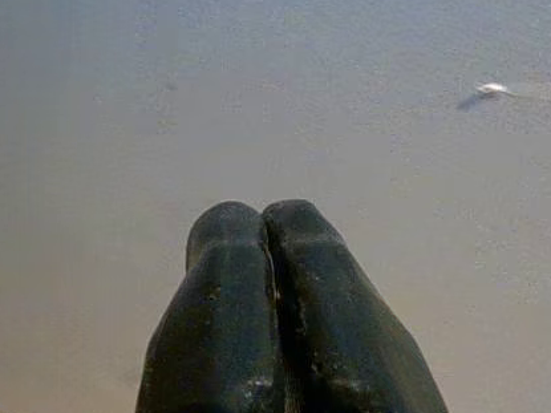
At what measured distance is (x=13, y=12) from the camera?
1.142ft

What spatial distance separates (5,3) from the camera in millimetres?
345

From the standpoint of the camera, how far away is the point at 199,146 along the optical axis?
381 millimetres

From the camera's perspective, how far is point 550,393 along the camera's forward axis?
0.439 m

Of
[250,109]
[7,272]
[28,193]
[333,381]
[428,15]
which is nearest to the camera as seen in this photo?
[333,381]

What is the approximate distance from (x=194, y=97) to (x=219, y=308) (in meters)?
0.312

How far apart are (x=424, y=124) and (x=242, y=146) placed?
0.393ft

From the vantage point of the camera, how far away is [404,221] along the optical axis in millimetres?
382

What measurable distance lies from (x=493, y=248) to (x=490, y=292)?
0.125 ft

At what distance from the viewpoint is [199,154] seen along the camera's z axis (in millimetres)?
385

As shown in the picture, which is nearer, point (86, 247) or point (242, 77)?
point (242, 77)

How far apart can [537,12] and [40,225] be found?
40.0 cm

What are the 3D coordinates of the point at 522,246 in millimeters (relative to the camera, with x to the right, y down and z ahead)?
(163, 26, 376)

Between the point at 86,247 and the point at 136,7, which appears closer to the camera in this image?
the point at 136,7

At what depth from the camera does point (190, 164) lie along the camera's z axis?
39.1 cm

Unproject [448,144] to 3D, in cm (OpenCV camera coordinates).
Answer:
(10.6, -3.9, 34.6)

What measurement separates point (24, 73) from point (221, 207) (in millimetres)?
343

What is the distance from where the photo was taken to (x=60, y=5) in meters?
0.340

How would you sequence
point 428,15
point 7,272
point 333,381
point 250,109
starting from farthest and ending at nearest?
point 7,272 → point 250,109 → point 428,15 → point 333,381

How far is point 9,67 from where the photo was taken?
0.373m

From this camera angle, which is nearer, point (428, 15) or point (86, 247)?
point (428, 15)

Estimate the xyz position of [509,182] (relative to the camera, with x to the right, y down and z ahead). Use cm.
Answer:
(14.5, -1.5, 35.3)
